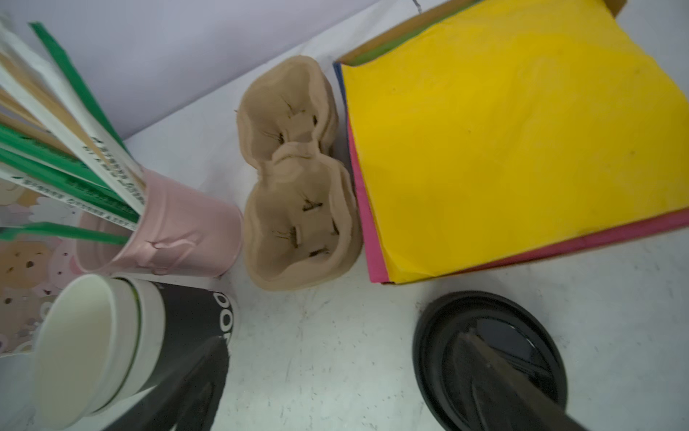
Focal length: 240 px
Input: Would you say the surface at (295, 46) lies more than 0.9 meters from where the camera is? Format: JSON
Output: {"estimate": false}
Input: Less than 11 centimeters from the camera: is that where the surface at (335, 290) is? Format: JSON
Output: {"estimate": false}
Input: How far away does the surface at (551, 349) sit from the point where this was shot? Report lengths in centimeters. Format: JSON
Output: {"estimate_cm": 16}
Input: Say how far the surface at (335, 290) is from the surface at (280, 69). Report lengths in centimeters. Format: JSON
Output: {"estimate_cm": 22}
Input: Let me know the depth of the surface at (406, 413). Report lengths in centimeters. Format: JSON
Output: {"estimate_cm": 20}
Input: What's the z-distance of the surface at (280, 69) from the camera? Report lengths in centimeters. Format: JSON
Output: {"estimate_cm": 26}
